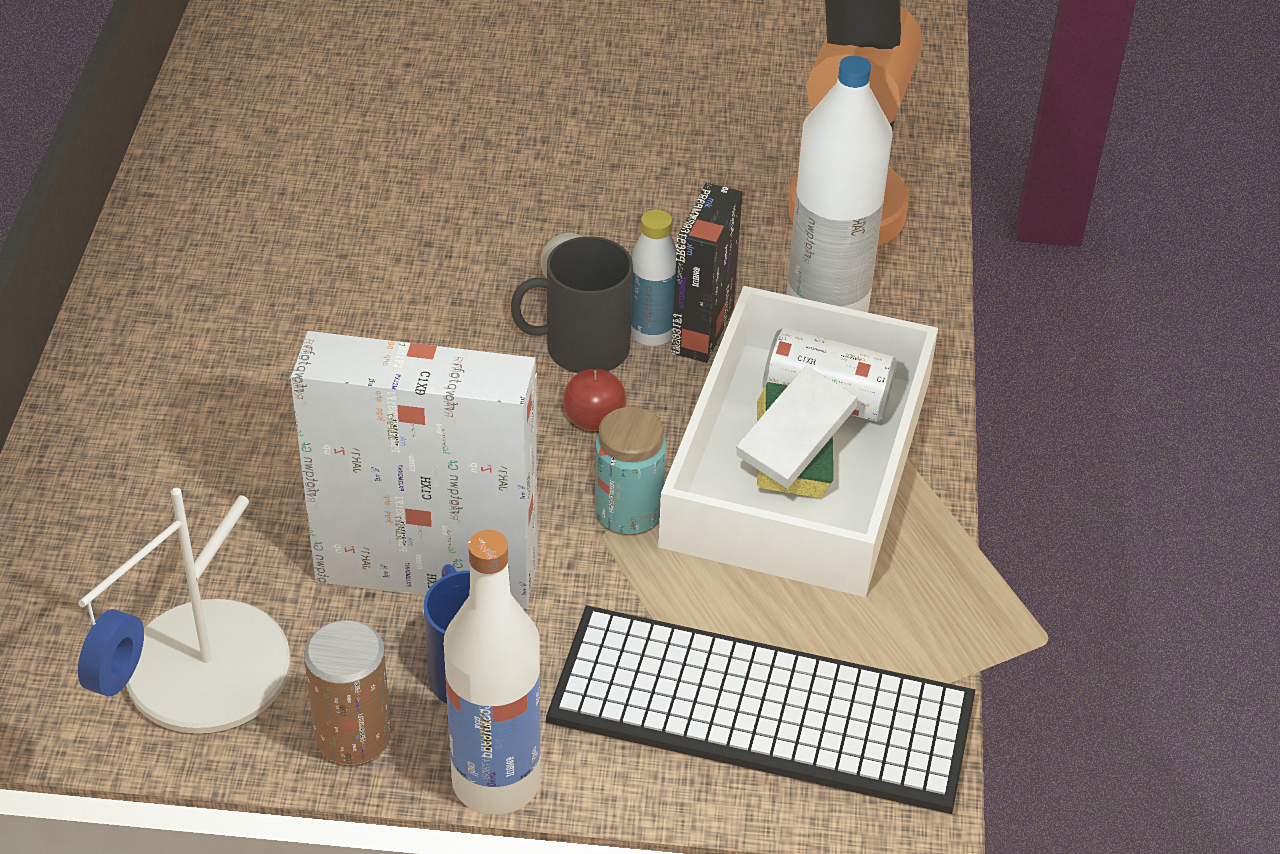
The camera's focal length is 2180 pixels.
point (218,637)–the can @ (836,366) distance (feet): 2
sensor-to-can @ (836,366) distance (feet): 7
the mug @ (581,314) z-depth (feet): 7
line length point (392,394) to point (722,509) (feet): 1
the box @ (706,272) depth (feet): 7
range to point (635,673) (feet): 6
